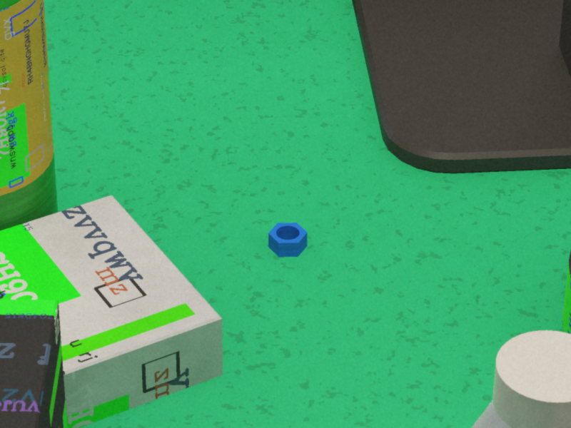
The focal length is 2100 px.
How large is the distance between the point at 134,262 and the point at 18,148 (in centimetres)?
5.8

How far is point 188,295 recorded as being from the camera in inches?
28.73

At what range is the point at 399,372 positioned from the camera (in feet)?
2.425

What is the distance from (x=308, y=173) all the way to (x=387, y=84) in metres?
0.061

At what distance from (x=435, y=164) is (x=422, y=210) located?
0.025 m

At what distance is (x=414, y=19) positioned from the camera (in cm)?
91.6

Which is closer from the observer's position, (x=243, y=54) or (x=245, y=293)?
(x=245, y=293)

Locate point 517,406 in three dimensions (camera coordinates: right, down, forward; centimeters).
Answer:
(6.2, 5.1, 55.8)

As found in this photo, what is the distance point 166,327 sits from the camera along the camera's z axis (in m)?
0.715

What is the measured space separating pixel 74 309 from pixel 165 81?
0.192m

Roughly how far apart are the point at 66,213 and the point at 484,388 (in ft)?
0.543

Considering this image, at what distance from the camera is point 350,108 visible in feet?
2.874

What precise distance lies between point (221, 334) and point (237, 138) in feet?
0.495

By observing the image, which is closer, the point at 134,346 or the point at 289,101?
the point at 134,346

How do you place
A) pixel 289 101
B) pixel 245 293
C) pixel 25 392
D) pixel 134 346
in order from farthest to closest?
pixel 289 101
pixel 245 293
pixel 134 346
pixel 25 392

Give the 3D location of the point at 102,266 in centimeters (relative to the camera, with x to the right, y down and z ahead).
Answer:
(-6.5, 1.9, 74.3)

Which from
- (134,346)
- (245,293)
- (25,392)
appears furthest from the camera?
(245,293)

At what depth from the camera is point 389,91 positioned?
0.869m

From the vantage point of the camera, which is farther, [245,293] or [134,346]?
[245,293]

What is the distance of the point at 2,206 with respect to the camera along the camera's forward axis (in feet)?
2.486

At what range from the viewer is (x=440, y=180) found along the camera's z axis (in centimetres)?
83.4

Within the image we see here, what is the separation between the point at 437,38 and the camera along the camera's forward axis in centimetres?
90.3

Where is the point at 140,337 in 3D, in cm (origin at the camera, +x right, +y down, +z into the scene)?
(-4.9, 4.2, 71.1)
